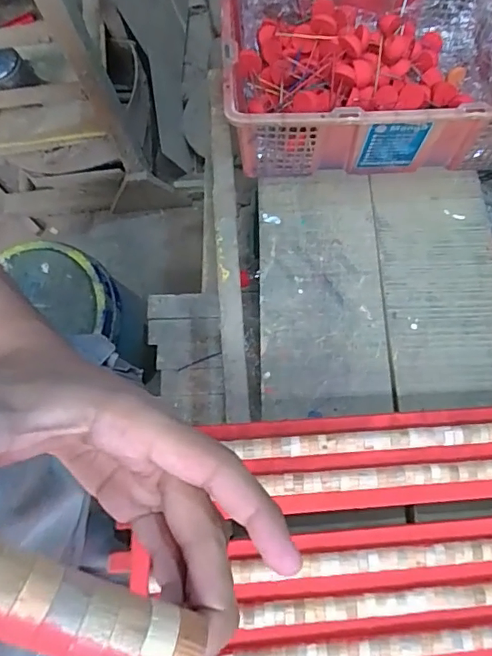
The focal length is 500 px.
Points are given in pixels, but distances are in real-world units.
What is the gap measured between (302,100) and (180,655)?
2.178 ft

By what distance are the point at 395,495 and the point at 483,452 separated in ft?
0.393

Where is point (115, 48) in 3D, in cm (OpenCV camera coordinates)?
(-33.9, -72.7, 123.7)

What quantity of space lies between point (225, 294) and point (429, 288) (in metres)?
0.300

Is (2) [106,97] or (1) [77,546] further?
(2) [106,97]

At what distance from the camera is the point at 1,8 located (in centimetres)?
120.7

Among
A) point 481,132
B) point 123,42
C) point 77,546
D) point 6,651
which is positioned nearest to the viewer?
point 6,651

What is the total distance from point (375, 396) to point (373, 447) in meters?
0.091

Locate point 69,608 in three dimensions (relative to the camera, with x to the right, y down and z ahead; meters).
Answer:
(-0.054, 0.085, 0.171)

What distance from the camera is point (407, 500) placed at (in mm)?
597

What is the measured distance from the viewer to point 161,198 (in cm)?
136.6

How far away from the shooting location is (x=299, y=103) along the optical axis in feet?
2.222

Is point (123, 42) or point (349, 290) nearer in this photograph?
point (349, 290)

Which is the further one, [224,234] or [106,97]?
[106,97]

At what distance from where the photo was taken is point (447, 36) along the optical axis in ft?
2.756

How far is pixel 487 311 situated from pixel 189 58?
138.9cm

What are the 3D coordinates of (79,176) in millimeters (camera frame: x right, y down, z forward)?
(-446, -410, 1330)

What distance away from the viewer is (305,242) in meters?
0.738

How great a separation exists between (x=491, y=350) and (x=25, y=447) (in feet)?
2.136

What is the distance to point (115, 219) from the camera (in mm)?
1436

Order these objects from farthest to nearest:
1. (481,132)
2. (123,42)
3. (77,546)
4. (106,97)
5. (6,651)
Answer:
(123,42), (106,97), (481,132), (77,546), (6,651)

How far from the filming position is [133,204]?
1.385 metres

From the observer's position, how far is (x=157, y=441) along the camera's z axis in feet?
0.641
